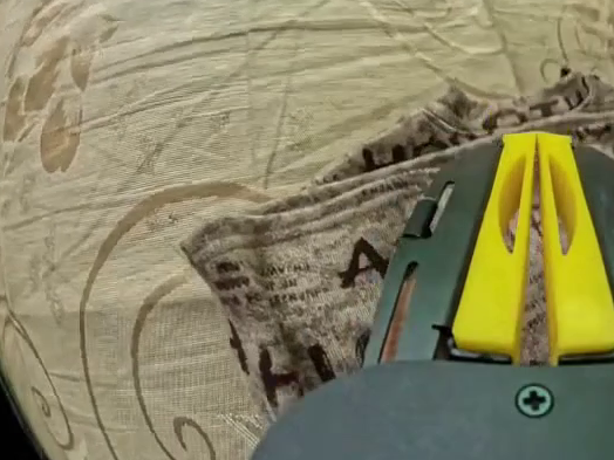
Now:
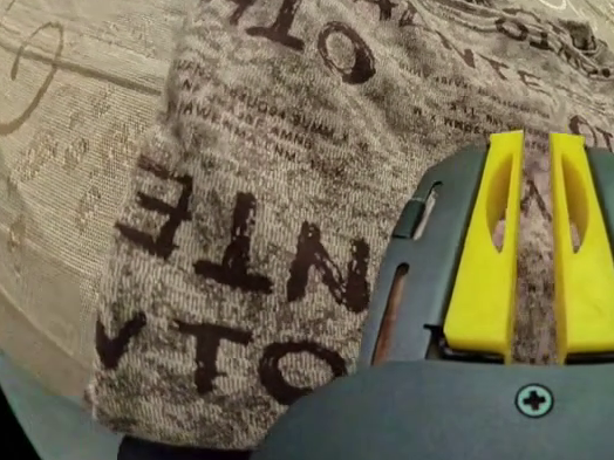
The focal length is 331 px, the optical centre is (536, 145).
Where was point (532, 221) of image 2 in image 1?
hidden
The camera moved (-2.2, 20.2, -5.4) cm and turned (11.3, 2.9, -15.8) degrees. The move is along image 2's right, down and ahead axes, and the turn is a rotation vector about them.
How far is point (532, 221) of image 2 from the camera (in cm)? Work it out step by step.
Same point in image 1: hidden, so can't triangulate
Estimated depth ≈ 21.2 cm
